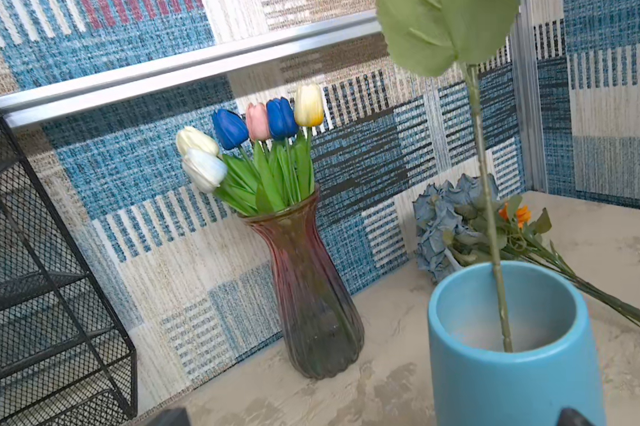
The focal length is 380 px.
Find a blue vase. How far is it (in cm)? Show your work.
Position in the image: (502, 396)
Endpoints: (437, 422), (602, 402)
Size in the image = √((602 - 437)² + (422 - 402)²) = 166 px
Real size ≈ 7.2 cm
Depth = focal length × real size / size in the image = 380 × 7.2 / 166 = 16.5 cm
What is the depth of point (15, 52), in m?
0.387
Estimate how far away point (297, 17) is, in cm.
53.7
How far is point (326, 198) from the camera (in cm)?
61.5
